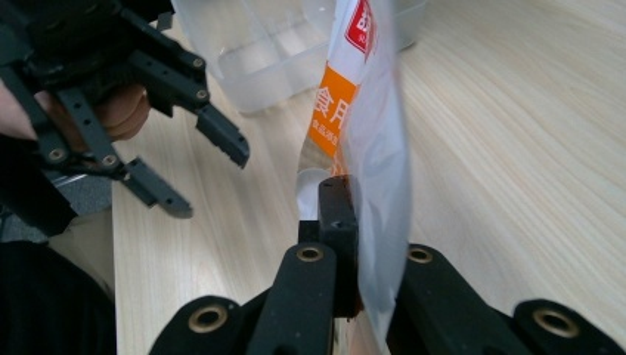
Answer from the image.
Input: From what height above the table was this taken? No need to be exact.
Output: 225 millimetres
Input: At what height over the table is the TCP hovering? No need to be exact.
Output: 128 millimetres
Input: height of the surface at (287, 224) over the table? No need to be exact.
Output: 0 millimetres
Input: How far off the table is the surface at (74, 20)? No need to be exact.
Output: 154 millimetres
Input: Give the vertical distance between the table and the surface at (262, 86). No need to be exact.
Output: 35 millimetres
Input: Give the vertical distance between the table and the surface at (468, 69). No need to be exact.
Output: 0 millimetres
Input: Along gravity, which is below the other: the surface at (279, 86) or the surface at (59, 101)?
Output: The surface at (279, 86)
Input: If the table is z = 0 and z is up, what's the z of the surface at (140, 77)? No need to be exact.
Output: 118 millimetres
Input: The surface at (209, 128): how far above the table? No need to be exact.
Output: 95 millimetres
